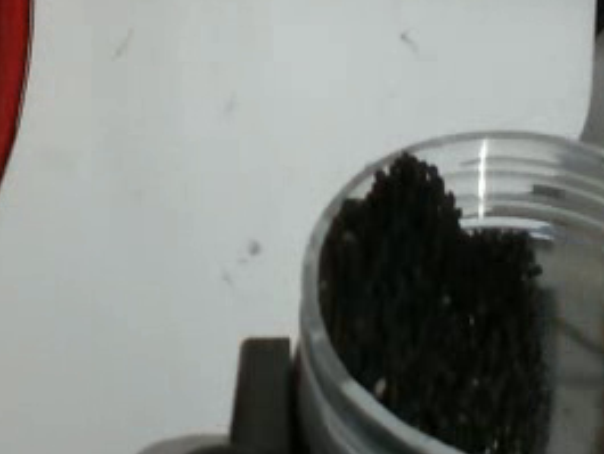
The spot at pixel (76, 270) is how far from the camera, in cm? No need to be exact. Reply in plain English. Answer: Measured from the camera, the spot at pixel (76, 270) is 43 centimeters away.
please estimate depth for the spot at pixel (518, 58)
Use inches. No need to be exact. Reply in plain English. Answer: The spot at pixel (518, 58) has a depth from the camera of 29 inches.
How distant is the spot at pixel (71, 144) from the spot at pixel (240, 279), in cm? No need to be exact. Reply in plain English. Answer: In the real scene, the spot at pixel (240, 279) and the spot at pixel (71, 144) are separated by 12 centimeters, point to point.
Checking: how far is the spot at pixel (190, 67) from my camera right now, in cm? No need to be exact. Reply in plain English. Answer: The estimated depth of the spot at pixel (190, 67) from the camera is 46 centimeters.
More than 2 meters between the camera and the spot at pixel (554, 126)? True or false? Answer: false
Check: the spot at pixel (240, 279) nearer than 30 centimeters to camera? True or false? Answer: false
